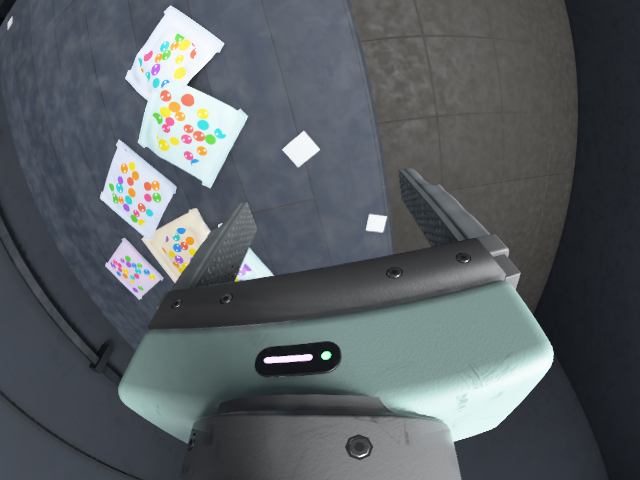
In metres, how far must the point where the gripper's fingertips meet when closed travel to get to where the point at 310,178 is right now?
0.262

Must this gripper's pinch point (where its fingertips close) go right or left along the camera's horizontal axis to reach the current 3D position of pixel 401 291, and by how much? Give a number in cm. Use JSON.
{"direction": "right", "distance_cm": 1.7}

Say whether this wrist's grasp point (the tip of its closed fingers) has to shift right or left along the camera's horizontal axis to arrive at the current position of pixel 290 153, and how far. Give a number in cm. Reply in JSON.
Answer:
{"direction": "left", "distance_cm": 5.2}

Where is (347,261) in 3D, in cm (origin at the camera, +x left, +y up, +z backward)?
(-5.6, -4.4, -52.3)

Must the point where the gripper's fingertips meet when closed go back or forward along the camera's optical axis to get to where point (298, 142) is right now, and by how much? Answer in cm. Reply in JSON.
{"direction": "forward", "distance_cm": 21.5}

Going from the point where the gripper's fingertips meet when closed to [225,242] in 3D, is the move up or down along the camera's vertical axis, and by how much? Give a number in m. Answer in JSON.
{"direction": "down", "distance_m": 0.030}

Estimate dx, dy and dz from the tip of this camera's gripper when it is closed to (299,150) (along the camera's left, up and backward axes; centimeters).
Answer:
(3.7, 11.7, -22.2)

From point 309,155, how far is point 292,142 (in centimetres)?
3.5

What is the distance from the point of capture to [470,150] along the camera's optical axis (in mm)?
1134

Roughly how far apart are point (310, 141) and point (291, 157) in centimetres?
4.1

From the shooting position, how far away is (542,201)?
124.8 cm

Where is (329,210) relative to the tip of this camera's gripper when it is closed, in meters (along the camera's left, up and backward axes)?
(-0.014, 0.024, -0.281)

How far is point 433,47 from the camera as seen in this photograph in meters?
0.882

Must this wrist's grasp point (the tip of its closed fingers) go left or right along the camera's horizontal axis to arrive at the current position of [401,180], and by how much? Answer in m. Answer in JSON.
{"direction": "right", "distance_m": 0.052}

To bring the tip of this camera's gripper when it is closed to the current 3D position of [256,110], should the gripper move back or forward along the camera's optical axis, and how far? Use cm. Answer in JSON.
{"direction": "forward", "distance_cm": 18.9}

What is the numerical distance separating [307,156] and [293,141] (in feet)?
0.112

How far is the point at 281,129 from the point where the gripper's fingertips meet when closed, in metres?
0.263

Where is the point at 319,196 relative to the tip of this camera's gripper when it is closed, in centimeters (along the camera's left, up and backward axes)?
(0.4, 4.8, -26.7)

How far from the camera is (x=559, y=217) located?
4.259 feet

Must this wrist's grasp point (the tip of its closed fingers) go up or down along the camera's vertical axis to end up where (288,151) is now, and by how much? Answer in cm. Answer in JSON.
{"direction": "up", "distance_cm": 11.6}
